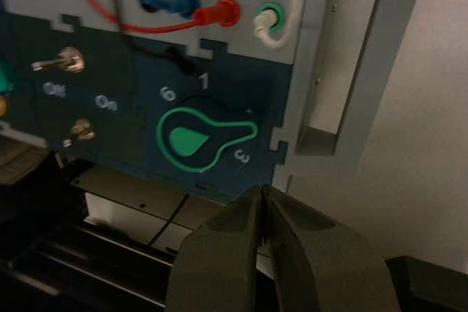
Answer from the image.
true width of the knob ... 57 millimetres
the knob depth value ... 173 millimetres
